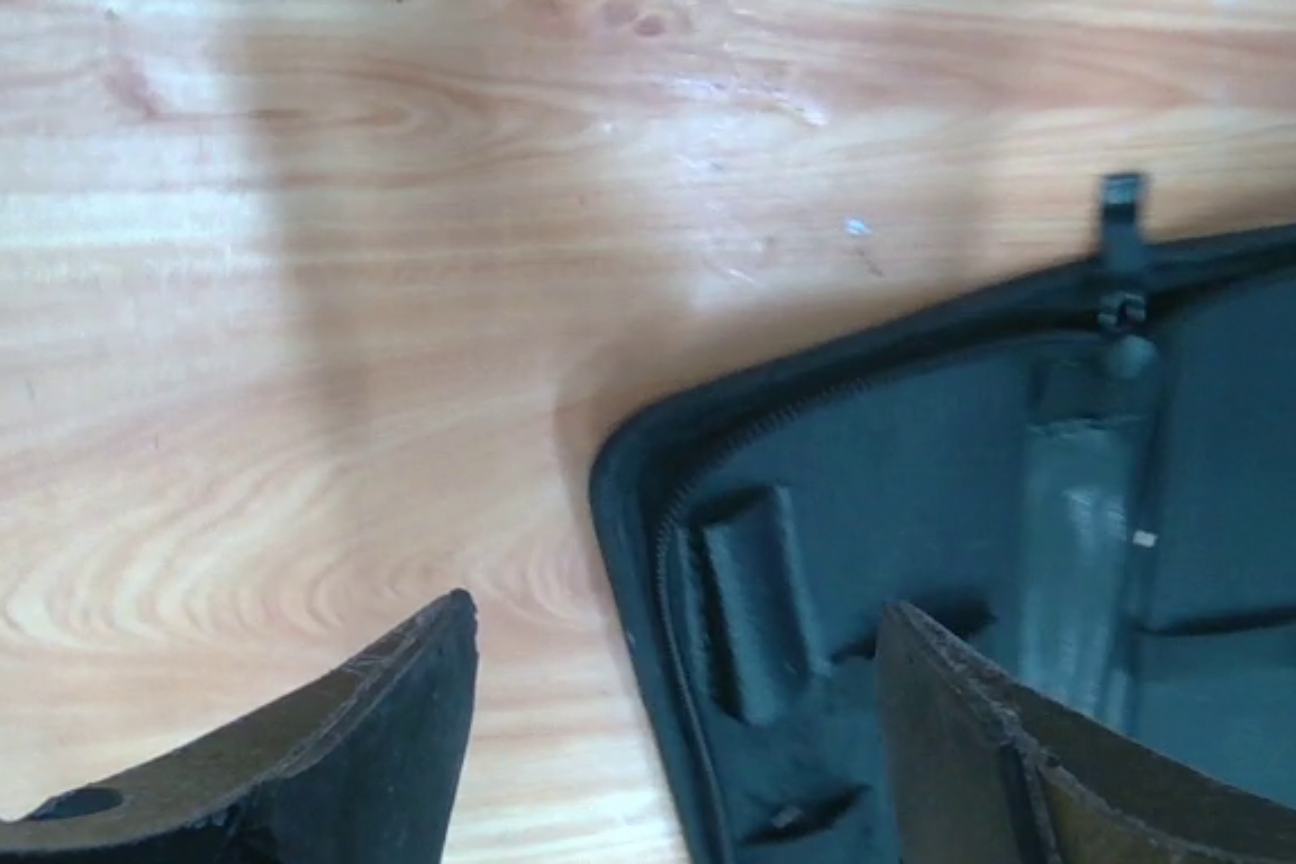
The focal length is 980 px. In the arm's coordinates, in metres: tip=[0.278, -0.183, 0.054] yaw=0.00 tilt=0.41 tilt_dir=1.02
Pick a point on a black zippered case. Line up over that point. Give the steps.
Black zippered case: at (1202, 460)
Where the gripper would land: (634, 510)
Gap right in the image ≈ 0.129 m
Gap up in the image ≈ -0.008 m (measured in the arm's xy plane; from this camera angle, the point appears above the landing spot)
Image right, in the arm's axes = (cos(yaw), sin(yaw)) = (cos(0.00), sin(0.00)) = (1.000, 0.000)
Image up, in the arm's axes = (-sin(yaw), cos(yaw)) = (0.000, 1.000)
Move = gap right × image right + gap up × image up = 0.129 × (1.000, 0.000) + (-0.008) × (0.000, 1.000) = (0.129, -0.008) m
New position = tip + move = (0.278, -0.183) + (0.129, -0.008) = (0.407, -0.191) m
Distance to move = √(0.129² + (-0.008)²) = 0.129 m
Lined up before the move (within 0.02 m)? 0.129 ≥ 0.02, so no
